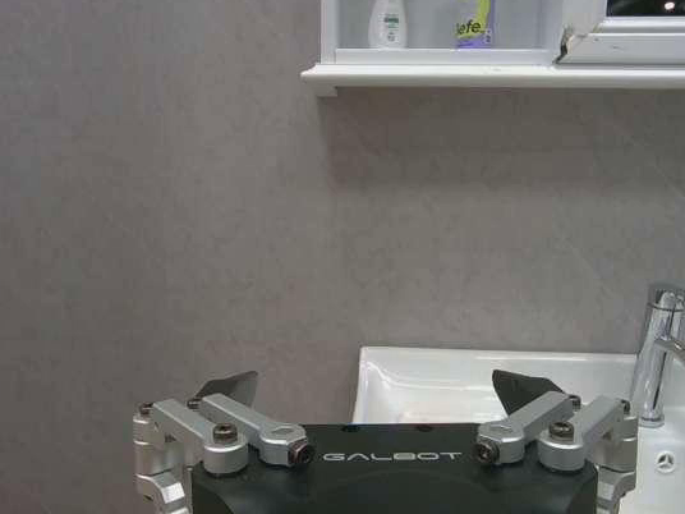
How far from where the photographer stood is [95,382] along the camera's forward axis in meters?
0.831

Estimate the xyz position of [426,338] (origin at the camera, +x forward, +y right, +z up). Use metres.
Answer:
(0.765, 0.128, -0.124)

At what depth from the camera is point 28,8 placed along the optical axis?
729mm

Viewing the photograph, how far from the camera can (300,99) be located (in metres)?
0.719

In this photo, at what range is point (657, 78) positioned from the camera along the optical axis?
0.562 m

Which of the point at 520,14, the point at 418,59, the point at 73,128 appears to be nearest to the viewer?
the point at 418,59

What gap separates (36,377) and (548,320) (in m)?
0.832

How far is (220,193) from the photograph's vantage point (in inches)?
29.68

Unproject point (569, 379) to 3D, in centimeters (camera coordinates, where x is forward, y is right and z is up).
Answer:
(72.8, 33.3, -18.0)

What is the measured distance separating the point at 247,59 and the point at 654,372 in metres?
0.703

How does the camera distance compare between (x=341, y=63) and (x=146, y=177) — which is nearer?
(x=341, y=63)

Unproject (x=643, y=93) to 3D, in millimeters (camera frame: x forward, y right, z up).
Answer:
(677, 410, 222)

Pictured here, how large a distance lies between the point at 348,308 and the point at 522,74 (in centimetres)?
40.0

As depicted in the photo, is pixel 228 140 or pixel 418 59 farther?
pixel 228 140

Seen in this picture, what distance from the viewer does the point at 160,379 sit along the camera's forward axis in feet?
2.694

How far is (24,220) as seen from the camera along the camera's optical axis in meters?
0.788

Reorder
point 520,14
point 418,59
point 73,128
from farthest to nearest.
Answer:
point 73,128 → point 520,14 → point 418,59

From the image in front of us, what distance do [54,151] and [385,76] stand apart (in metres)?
0.521

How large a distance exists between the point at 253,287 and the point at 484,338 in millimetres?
361

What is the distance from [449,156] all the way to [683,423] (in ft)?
1.616

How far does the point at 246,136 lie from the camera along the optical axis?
73.6 centimetres

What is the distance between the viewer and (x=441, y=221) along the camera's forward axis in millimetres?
732
